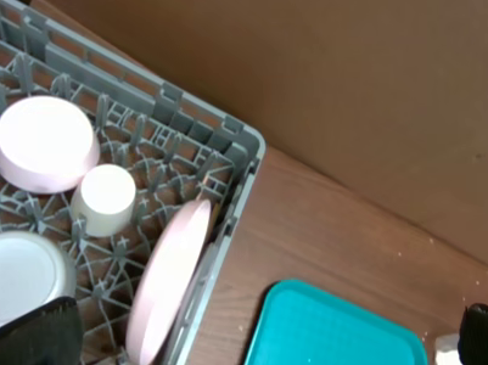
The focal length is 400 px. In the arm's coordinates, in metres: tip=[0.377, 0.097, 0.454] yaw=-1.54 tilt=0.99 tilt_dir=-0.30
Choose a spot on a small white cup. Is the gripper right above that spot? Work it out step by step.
Small white cup: pixel (105, 195)
Going straight down, the gripper lands at: (99, 357)
Error right in the image ≈ -0.033 m
Error up in the image ≈ 0.160 m
Image right, in the arm's axes = (cos(yaw), sin(yaw)) = (cos(-1.54), sin(-1.54)) = (0.031, -1.000)
Image up, in the arm's axes = (-sin(yaw), cos(yaw)) = (1.000, 0.031)
Move = error right * image right + error up * image up = -0.033 * (0.031, -1.000) + 0.160 * (1.000, 0.031) = (0.159, 0.038) m
New position = tip + move = (0.377, 0.097) + (0.159, 0.038) = (0.536, 0.135) m
Length of the move = sqrt(0.159^2 + 0.038^2) = 0.163 m
Lined up (within 0.02 m)? 0.163 >= 0.02, so no
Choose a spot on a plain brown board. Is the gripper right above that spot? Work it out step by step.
Plain brown board: pixel (448, 78)
Going straight down, the gripper lands at: (99, 357)
Error right in the image ≈ 0.289 m
Error up in the image ≈ 0.288 m
Image right, in the arm's axes = (cos(yaw), sin(yaw)) = (cos(-1.54), sin(-1.54)) = (0.031, -1.000)
Image up, in the arm's axes = (-sin(yaw), cos(yaw)) = (1.000, 0.031)
Move = error right * image right + error up * image up = 0.289 * (0.031, -1.000) + 0.288 * (1.000, 0.031) = (0.297, -0.280) m
New position = tip + move = (0.377, 0.097) + (0.297, -0.280) = (0.674, -0.183) m
Length of the move = sqrt(0.297^2 + (-0.280)^2) = 0.408 m
Lined up (within 0.02 m)? 0.408 >= 0.02, so no
